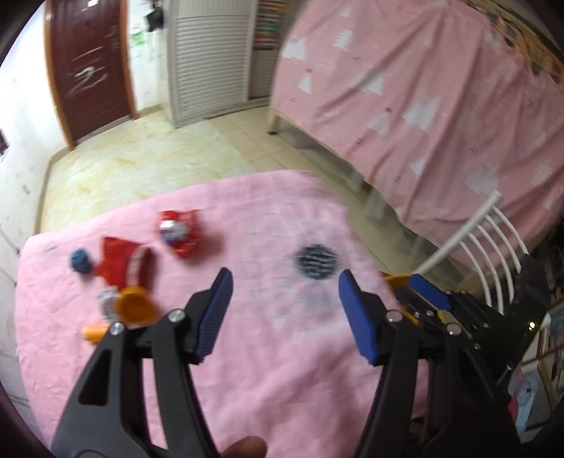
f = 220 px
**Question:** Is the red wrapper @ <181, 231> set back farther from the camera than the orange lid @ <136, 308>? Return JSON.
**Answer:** {"result": true}

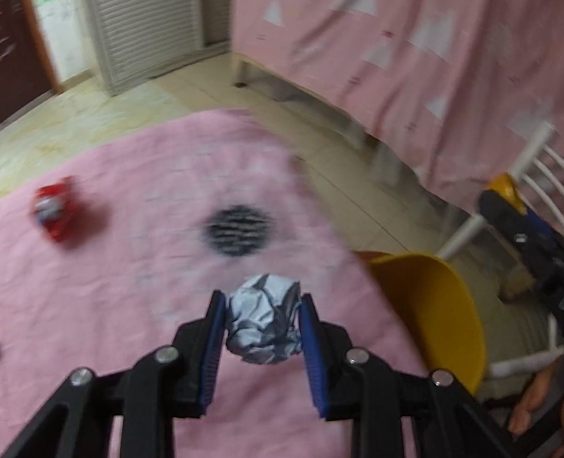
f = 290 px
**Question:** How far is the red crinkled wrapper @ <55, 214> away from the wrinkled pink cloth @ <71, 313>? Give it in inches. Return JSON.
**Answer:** {"result_in": 3.4}

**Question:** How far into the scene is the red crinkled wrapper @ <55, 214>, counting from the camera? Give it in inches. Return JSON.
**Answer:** {"result_in": 7.4}

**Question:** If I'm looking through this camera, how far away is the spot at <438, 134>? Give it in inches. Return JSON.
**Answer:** {"result_in": 36.7}

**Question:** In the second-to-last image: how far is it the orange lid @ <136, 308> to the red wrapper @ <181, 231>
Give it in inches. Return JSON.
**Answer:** {"result_in": 4.0}

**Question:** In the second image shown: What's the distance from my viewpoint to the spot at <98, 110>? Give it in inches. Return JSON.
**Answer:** {"result_in": 58.4}

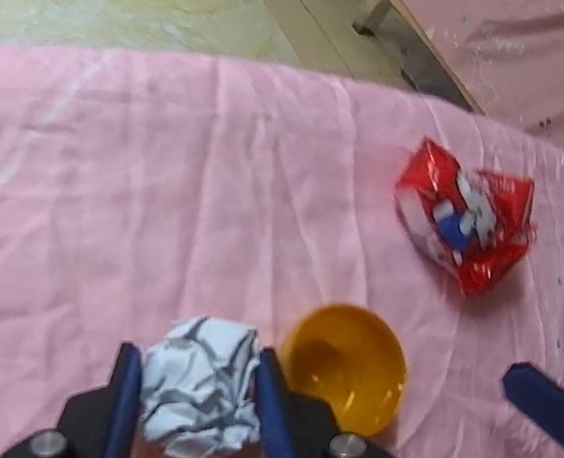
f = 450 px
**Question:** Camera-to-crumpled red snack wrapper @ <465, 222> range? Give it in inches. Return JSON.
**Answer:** {"result_in": 6.6}

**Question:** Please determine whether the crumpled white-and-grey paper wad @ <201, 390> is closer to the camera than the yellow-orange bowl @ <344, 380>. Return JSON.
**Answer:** {"result": true}

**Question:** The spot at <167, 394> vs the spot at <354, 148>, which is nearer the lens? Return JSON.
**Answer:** {"result": "spot at <167, 394>"}

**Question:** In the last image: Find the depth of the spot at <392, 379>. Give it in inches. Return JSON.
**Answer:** {"result_in": 5.3}

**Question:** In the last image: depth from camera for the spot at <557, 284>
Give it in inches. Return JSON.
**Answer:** {"result_in": 8.7}

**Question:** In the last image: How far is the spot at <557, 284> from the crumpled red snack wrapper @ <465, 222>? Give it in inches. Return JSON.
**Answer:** {"result_in": 4.2}

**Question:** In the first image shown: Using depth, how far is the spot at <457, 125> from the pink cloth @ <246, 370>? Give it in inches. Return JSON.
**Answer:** {"result_in": 48.1}

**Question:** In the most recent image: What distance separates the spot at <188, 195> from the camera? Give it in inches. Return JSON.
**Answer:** {"result_in": 6.2}

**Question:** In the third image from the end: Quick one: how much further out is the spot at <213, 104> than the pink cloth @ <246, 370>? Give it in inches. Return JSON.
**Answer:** {"result_in": 62.5}

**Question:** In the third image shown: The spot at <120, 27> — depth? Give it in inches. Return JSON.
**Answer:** {"result_in": 49.2}

